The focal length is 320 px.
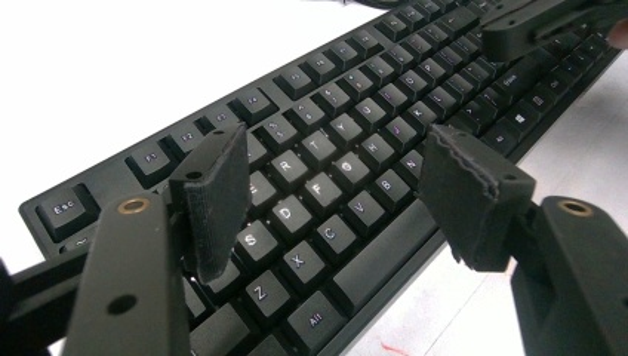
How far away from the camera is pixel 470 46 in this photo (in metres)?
0.211

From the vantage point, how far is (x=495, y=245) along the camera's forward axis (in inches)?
2.89

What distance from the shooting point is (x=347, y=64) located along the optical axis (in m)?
0.189

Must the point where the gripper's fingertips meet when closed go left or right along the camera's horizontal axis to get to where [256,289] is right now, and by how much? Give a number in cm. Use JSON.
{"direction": "left", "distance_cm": 2.7}

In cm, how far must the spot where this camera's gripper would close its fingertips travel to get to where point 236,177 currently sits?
3.0

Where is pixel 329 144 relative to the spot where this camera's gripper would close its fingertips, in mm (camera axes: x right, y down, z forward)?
(3, -12, 51)

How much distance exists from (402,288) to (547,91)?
16.1cm

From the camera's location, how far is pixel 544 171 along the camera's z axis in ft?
0.650

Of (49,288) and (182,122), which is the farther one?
(182,122)

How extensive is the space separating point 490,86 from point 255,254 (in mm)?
172

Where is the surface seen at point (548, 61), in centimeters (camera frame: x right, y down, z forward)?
(16.3, -8.1, 22.1)

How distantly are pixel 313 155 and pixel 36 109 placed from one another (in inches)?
5.97

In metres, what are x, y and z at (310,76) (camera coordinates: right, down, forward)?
(-0.002, -0.058, 0.184)

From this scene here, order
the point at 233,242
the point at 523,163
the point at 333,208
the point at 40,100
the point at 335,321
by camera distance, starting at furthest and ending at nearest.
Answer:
1. the point at 523,163
2. the point at 40,100
3. the point at 333,208
4. the point at 335,321
5. the point at 233,242

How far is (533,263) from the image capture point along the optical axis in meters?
0.064

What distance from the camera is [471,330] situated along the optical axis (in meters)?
0.147

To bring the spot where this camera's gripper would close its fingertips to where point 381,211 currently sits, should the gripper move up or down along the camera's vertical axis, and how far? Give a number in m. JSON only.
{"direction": "down", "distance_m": 0.020}

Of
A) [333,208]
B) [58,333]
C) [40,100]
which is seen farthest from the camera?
[40,100]

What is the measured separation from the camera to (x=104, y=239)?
6.5 cm

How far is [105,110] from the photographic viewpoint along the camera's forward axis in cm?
17.6

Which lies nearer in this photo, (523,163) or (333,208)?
(333,208)

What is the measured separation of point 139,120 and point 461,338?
0.642 ft

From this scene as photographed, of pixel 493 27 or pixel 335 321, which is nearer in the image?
pixel 335 321

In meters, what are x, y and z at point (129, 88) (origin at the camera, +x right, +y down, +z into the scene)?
(-0.107, -0.052, 0.186)

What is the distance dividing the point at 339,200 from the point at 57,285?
0.107 meters

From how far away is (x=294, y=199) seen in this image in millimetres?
144

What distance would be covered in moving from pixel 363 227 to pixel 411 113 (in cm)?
7.3
